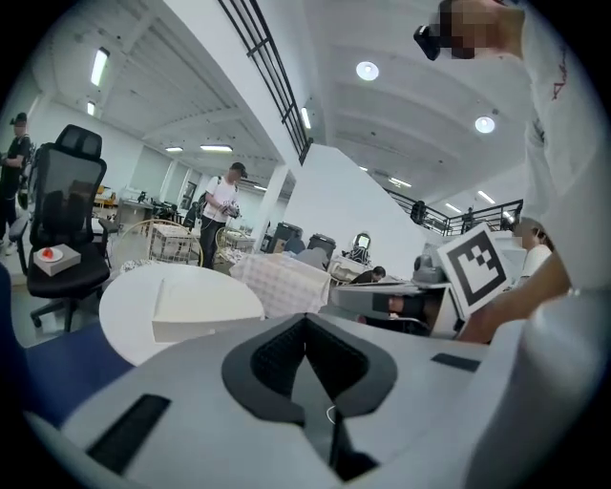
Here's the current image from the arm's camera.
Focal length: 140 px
[request] i need the depth for the spot at pixel <359, 207>
A rough figure will do.
[reply] roughly 363 centimetres
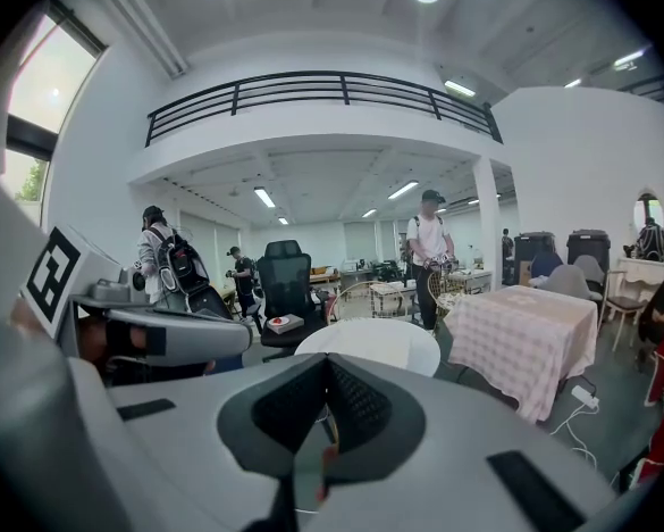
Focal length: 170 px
[request] i need the depth for the spot at pixel <267, 138>
A rough figure will do.
[reply] roughly 162 centimetres
